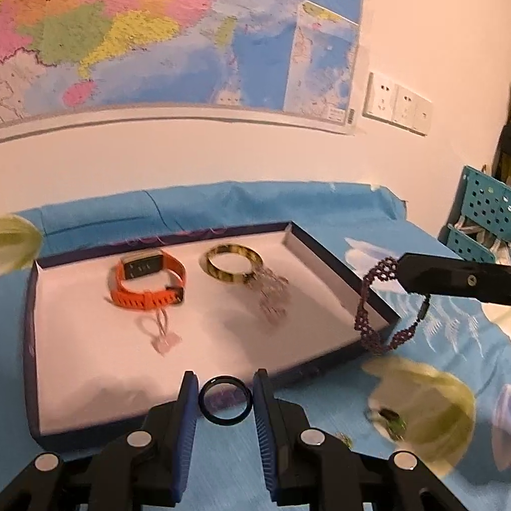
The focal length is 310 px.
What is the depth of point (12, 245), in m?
0.301
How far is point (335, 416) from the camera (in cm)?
20.3
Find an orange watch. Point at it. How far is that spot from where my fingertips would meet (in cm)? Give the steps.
Where the fingertips would meet: pixel (222, 381), depth: about 13.1 cm
Orange watch: pixel (144, 264), depth: about 28.9 cm
Forward = object depth - fingertip depth = 28.9 - 13.1 = 15.8 cm
Right of the fingertips: about -7.6 cm
Down from the fingertips: about -7.0 cm
Distance = sqrt(forward^2 + right^2 + down^2) = sqrt(15.8^2 + (-7.6)^2 + (-7.0)^2) = 18.9 cm
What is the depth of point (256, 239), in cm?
36.0
